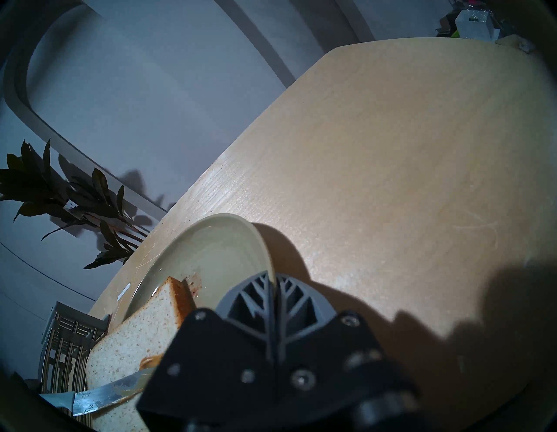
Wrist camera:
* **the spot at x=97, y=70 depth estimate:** 1.046 m.
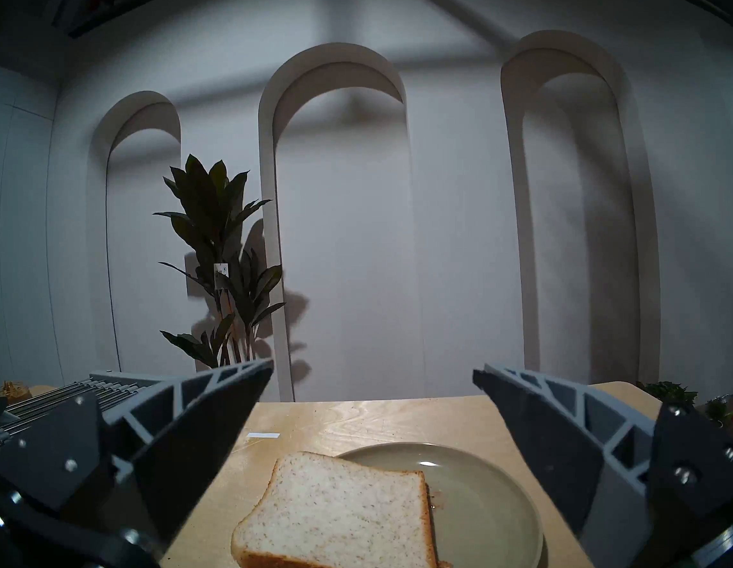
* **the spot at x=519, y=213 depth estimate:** 1.666 m.
